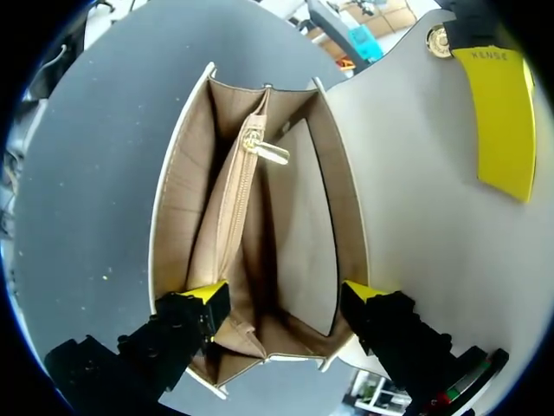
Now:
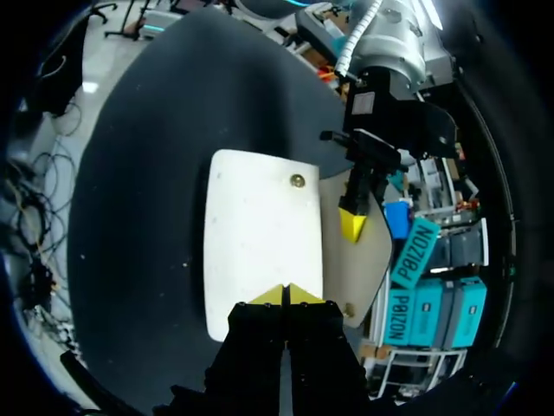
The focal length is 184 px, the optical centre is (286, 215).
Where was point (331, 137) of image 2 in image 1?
moved
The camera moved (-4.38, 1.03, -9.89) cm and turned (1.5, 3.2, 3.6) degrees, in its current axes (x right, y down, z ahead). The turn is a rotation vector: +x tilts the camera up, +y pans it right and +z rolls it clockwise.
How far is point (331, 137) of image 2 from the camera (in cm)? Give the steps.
Match in image 1: it moved, so can't triangulate
Estimated depth ≈ 14.5 cm
